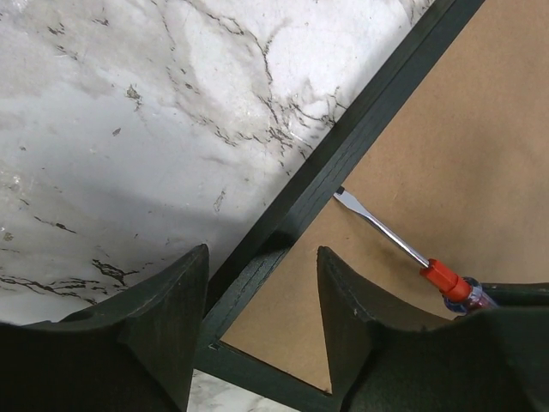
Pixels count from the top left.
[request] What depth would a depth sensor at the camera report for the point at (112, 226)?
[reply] 13.1cm.
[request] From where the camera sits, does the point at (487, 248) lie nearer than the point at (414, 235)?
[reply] No.
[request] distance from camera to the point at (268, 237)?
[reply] 15.1cm.
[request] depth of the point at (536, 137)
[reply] 24.4cm.
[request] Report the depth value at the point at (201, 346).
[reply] 14.9cm.
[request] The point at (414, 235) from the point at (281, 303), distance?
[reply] 9.6cm.
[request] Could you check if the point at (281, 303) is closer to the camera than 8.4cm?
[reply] No.
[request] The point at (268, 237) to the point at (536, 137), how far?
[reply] 22.5cm.
